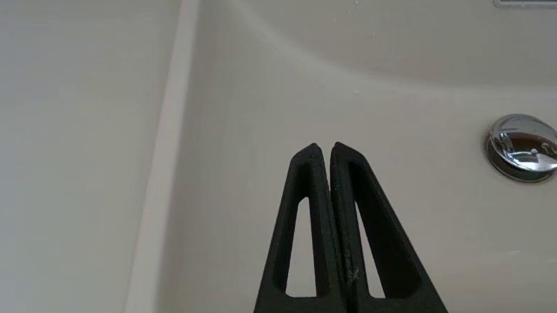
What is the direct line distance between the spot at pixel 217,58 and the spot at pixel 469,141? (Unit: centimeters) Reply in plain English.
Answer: Straight line: 26.0 centimeters.
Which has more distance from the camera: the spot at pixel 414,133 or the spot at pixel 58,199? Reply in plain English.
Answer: The spot at pixel 414,133, by depth.
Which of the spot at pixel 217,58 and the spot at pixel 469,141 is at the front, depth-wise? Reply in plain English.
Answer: The spot at pixel 217,58 is in front.
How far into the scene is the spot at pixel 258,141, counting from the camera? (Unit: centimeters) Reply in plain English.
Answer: 40.2 centimeters from the camera.
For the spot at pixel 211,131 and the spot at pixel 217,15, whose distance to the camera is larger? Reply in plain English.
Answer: That's the spot at pixel 217,15.
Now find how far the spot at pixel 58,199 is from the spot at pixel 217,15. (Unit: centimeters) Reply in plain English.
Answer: roughly 19.8 centimeters
